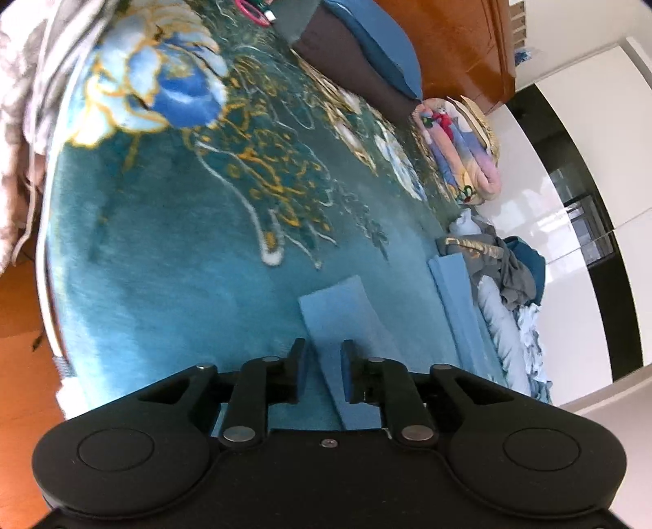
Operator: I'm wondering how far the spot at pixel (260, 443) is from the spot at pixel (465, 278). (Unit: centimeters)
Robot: ~45.5 cm
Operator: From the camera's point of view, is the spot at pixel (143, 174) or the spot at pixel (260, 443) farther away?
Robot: The spot at pixel (143, 174)
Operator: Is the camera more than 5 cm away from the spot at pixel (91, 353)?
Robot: Yes
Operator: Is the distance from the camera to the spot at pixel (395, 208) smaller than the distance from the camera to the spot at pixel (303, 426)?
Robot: No
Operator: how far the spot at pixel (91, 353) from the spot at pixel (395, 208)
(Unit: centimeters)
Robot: ~40.1 cm
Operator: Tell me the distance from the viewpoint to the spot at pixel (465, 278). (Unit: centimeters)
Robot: ~44.8 cm
